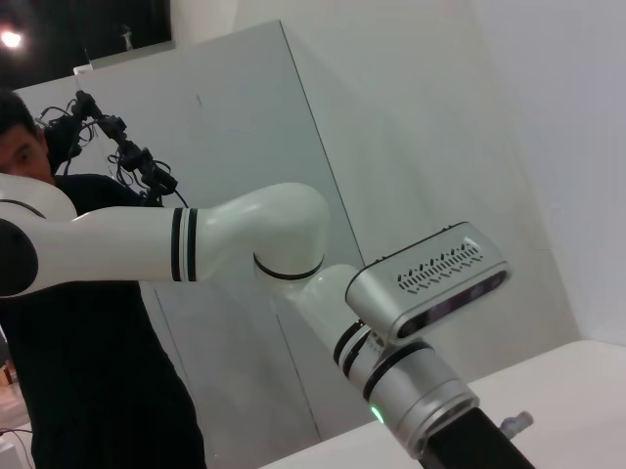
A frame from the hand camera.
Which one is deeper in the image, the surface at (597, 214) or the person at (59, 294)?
The person at (59, 294)

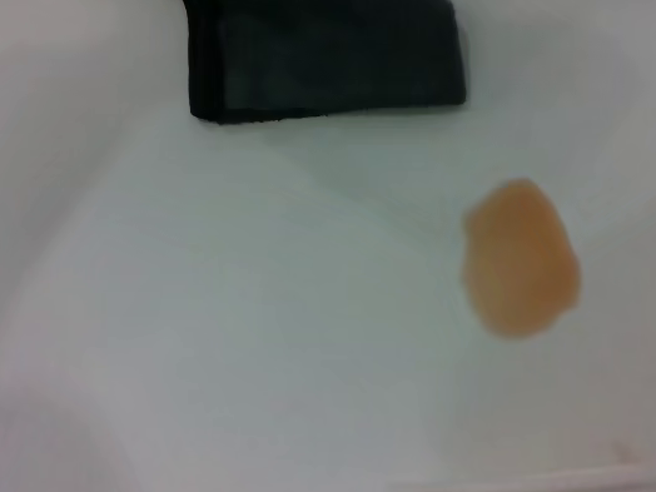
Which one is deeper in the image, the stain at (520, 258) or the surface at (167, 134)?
The surface at (167, 134)

